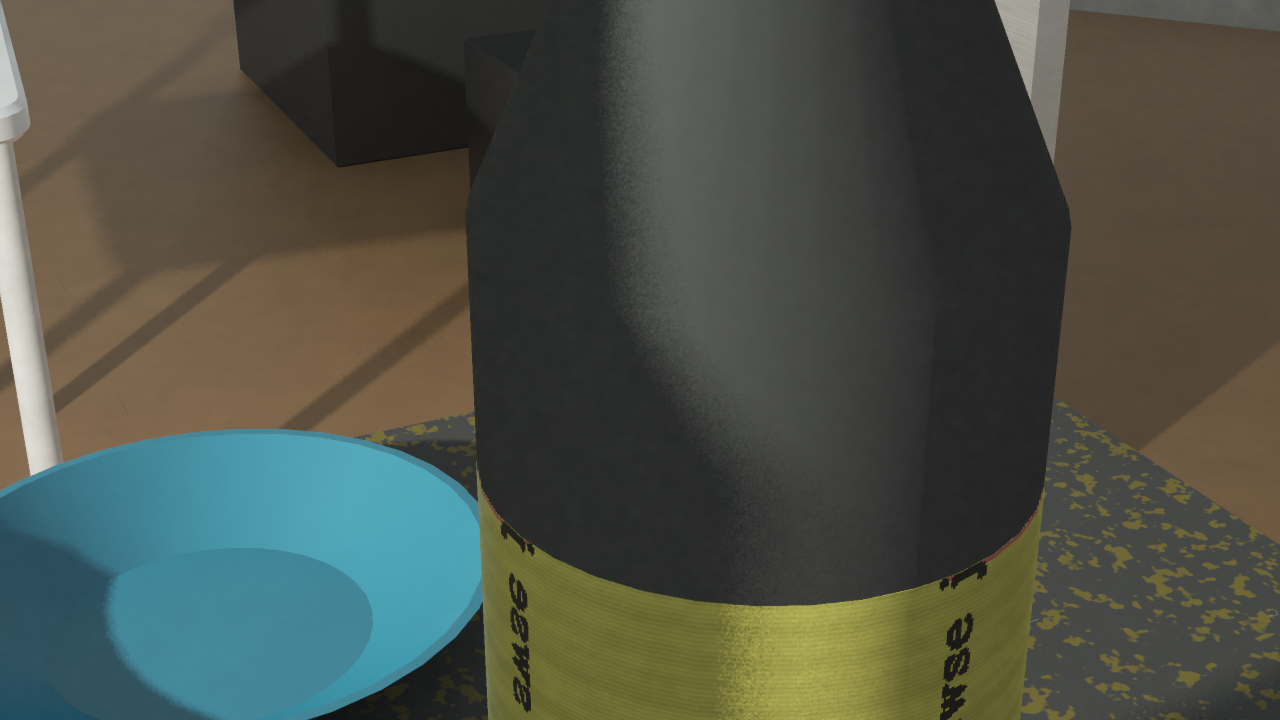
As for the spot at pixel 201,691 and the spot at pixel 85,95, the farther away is the spot at pixel 85,95.
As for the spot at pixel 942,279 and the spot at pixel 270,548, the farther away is the spot at pixel 270,548.
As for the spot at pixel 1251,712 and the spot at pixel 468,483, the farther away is the spot at pixel 468,483.
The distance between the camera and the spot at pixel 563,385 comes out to eight inches.
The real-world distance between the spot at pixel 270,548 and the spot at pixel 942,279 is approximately thirteen inches.
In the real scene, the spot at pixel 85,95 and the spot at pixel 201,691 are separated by one hundred six inches, point to point.
